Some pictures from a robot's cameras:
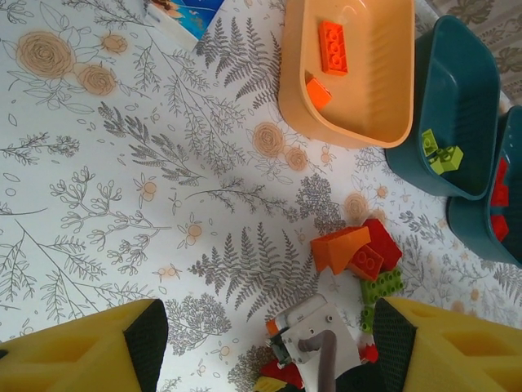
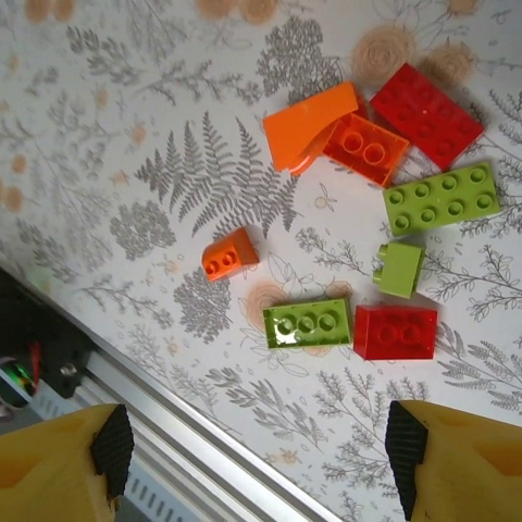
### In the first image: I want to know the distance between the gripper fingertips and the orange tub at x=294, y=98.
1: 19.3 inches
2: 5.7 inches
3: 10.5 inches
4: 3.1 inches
3

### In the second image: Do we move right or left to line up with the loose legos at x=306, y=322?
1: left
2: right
2

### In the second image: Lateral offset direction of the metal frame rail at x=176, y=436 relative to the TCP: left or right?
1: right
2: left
2

